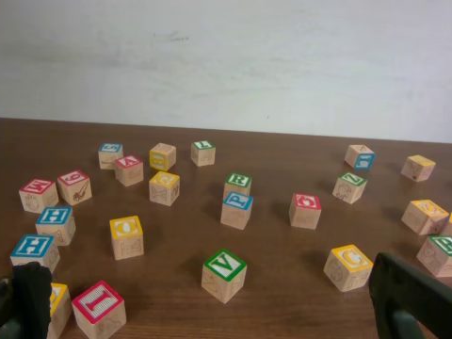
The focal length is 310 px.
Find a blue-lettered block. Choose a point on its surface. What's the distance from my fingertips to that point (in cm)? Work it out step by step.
Where the fingertips would meet: pixel (198, 278), depth ≈ 9.5 cm
Blue-lettered block: pixel (36, 249), depth ≈ 28.9 cm
Forward = object depth - fingertip depth = 28.9 - 9.5 = 19.4 cm
Right of the fingertips ≈ -15.6 cm
Down from the fingertips ≈ 4.1 cm
Distance = √(forward² + right² + down²) = √(19.4² + (-15.6)² + 4.1²) = 25.2 cm
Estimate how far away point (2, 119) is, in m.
0.64
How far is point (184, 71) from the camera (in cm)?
58.3
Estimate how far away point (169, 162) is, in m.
0.49
